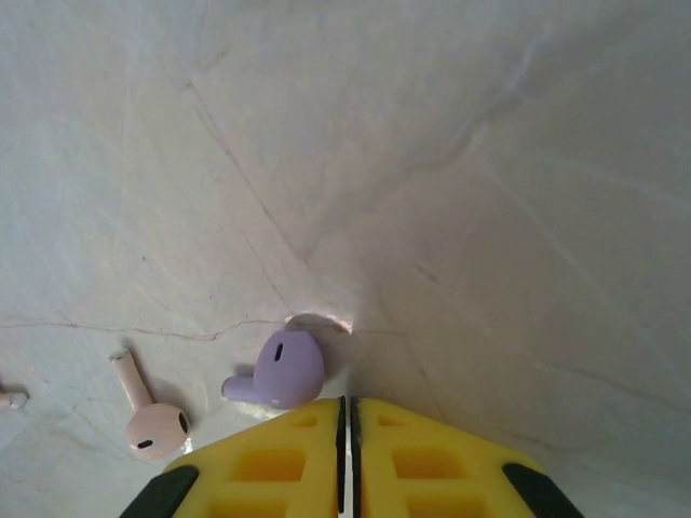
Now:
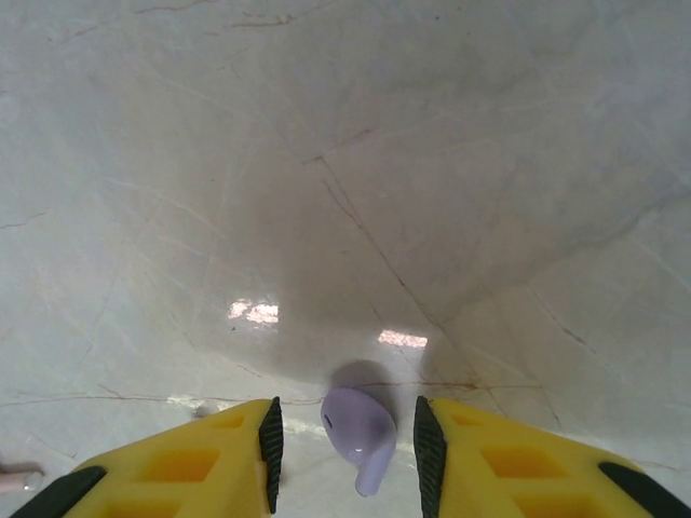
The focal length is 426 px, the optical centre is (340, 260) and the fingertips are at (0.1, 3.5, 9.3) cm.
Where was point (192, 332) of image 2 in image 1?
[116, 262]
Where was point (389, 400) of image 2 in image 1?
[269, 340]
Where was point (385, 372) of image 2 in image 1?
[263, 309]
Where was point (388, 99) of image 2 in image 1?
[235, 20]
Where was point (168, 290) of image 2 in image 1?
[97, 220]
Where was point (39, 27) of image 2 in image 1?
out of view
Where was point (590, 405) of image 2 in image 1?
[453, 360]
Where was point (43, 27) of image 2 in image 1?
out of view
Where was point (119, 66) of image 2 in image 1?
[46, 9]
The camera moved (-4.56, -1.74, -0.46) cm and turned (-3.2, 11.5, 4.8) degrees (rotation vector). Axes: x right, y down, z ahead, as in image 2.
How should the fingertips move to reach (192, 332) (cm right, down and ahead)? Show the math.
Match in image 1: (116, 262)
Lens distortion: small
Without the rotation = (116, 262) rotated by (3.2, -11.5, -4.8) degrees = (-8, 262)
Shift in x = -8 - 192 = -200 px
Pixels from centre = -8 - 340 = -348 px
Depth = (focal length * move right - pixels from centre * move ahead) / shift = (426 * (-4.56) - (-348) * (-0.46)) / (-200) = (-1942.56 - 160.08) / (-200) = -2102.64 / (-200) = 10.5 cm
Right of the camera = (x - centre x) * depth / focal length = (192 - 340) * 10.5 / 426 = -3.6 cm
Down from the camera = (y - centre y) * depth / focal length = (332 - 260) * 10.5 / 426 = 1.8 cm
Offset = (right, down, depth) - fingertips = (-3.6, 1.8, 10.5) - (0.1, 3.5, 9.3) = (-3.7, -1.7, 1.2) cm
Between the fingers? no
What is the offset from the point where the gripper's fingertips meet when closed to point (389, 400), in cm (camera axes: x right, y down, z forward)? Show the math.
Match in image 1: (269, 340)
Lens distortion: small
Without the rotation = (269, 340) rotated by (3.2, -11.5, -4.8) degrees = (184, 329)
Shift in x = 184 - 389 = -205 px
Pixels from centre = 184 - 340 = -156 px
Depth = (focal length * move right - pixels from centre * move ahead) / shift = (426 * (-4.56) - (-156) * (-0.46)) / (-205) = (-1942.56 - 71.76) / (-205) = -2014.32 / (-205) = 9.8 cm
Right of the camera = (x - centre x) * depth / focal length = (389 - 340) * 9.8 / 426 = 1.1 cm
Down from the camera = (y - centre y) * depth / focal length = (400 - 260) * 9.8 / 426 = 3.2 cm
Offset = (right, down, depth) - fingertips = (1.1, 3.2, 9.8) - (0.1, 3.5, 9.3) = (1.0, -0.3, 0.5) cm
Between the fingers? maybe
